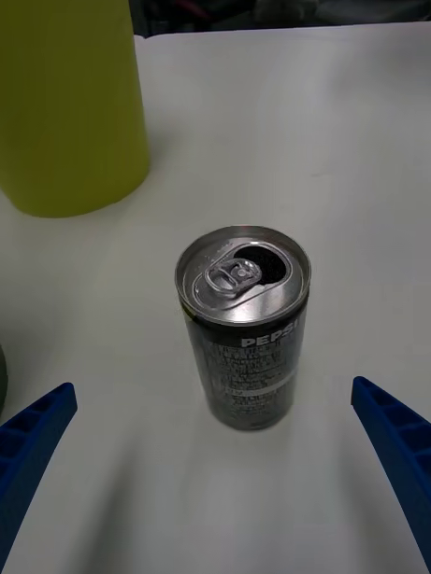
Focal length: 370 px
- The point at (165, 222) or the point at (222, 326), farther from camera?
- the point at (165, 222)
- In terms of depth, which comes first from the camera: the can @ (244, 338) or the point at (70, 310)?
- the can @ (244, 338)
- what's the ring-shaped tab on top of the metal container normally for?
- it's for pulling or levering the top open so you can drink from it.
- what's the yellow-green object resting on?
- it's sitting on the white table surface.
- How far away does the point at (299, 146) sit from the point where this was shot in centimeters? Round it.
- 40 cm
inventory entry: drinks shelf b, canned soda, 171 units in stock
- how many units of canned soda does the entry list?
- 171 units
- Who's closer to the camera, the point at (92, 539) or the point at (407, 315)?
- the point at (92, 539)
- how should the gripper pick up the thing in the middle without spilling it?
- grip it gently around its sides and keep it upright, since the top is open.
